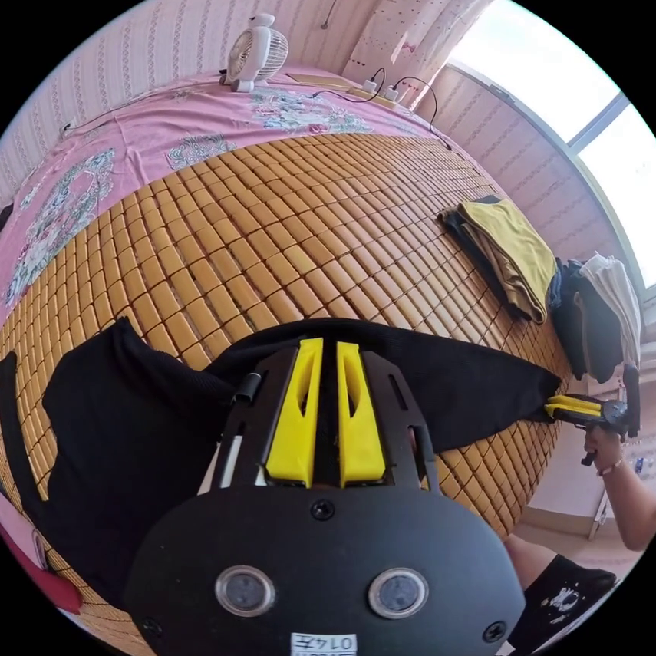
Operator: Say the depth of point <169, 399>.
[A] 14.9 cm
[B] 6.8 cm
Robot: [A]
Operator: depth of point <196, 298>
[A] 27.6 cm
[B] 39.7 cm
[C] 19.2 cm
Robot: [C]
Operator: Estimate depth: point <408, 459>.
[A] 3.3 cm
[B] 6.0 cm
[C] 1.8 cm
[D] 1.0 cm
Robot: [B]
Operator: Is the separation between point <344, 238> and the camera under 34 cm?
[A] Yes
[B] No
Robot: [A]
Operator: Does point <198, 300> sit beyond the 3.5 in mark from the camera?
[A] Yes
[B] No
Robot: [A]
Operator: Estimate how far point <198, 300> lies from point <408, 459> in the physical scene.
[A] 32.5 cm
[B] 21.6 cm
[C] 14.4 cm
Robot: [B]
